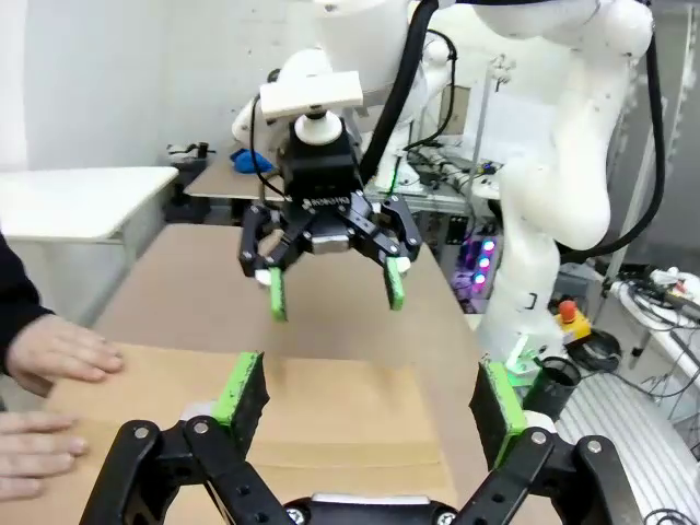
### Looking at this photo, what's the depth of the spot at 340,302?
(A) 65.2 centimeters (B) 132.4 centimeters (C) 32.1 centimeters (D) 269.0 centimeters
A

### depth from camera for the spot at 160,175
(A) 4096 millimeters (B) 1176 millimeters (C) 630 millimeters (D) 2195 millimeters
B

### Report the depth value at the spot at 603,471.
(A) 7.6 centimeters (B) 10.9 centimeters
A

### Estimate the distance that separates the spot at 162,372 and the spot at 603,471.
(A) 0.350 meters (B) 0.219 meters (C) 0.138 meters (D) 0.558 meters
A

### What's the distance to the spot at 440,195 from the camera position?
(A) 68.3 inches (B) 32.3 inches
A

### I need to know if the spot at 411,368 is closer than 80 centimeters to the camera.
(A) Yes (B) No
A

